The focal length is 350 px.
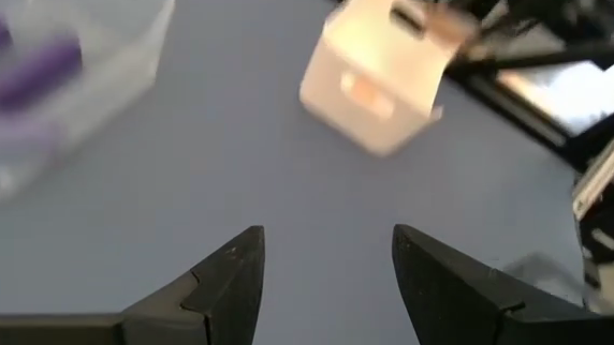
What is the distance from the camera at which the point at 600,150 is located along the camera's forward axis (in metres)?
0.515

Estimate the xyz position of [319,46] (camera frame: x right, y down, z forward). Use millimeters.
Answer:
(11, -116, 325)

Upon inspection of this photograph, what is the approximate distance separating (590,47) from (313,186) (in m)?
0.409

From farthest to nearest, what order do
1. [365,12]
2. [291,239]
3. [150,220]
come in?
[365,12] → [291,239] → [150,220]

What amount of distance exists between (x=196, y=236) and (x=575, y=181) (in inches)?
21.61

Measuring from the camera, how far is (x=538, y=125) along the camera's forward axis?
0.542 metres

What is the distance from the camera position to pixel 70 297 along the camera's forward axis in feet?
0.664

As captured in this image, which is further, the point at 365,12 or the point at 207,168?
the point at 365,12

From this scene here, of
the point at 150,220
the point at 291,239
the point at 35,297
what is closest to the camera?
the point at 35,297

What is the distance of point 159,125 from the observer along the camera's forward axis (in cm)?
29.0

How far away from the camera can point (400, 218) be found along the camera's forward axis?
349 mm

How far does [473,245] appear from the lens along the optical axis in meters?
0.370

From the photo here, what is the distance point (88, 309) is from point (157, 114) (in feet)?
0.532

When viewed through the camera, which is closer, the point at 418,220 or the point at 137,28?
the point at 137,28

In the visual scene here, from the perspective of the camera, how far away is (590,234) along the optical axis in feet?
1.986

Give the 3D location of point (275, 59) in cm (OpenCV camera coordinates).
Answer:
(-3.6, -12.8, 39.5)

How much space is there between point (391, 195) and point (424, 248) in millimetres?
281

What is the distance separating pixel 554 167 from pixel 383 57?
308mm

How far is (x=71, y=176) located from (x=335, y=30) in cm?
25.6

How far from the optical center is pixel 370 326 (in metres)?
0.274

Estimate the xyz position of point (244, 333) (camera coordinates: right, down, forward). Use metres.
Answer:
(-0.015, 0.037, 0.079)

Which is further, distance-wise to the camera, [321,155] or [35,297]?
[321,155]

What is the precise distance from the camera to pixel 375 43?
0.463 metres
